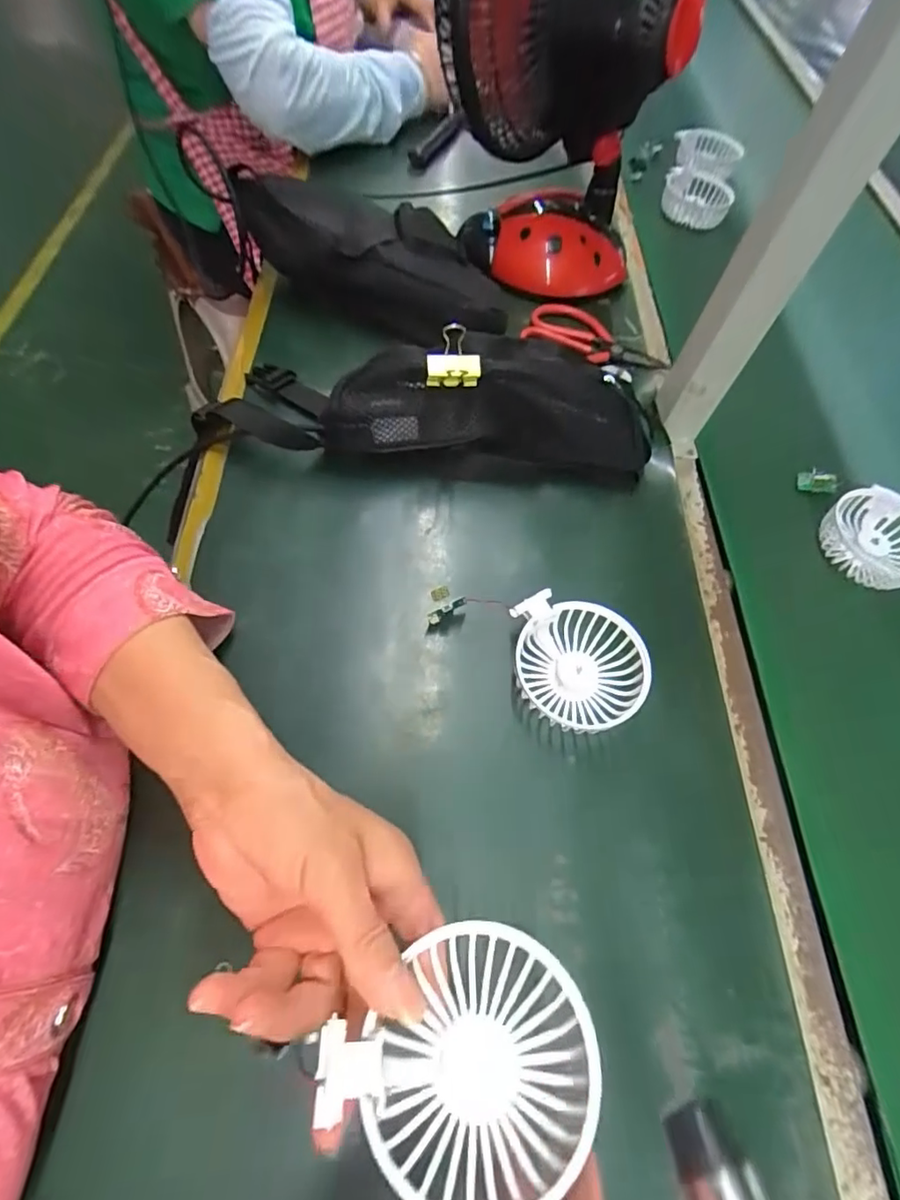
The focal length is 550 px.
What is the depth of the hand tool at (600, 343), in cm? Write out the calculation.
Edge pixels: (529, 317), (668, 367)
True span across the line of sight ≈ 15.1 cm
Apparent span = √((668 − 529)² + (367 − 317)²) = 148 px
Distance = focal length × true span / apparent span = 550 × 15.1 / 148 = 56.1 cm
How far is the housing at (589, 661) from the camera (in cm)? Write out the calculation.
Edge pixels: (580, 600), (580, 734)
True span across the line of sight ≈ 9.2 cm
Apparent span = 734 − 600 = 134 px
Distance = focal length × true span / apparent span = 550 × 9.2 / 134 = 37.8 cm
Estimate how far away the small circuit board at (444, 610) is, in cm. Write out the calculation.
Edge pixels: (427, 621), (465, 598)
True span across the line of sight ≈ 3.3 cm
Apparent span = √((465 − 427)² + (621 − 598)²) = 44 px
Distance = focal length × true span / apparent span = 550 × 3.3 / 44 = 41.2 cm
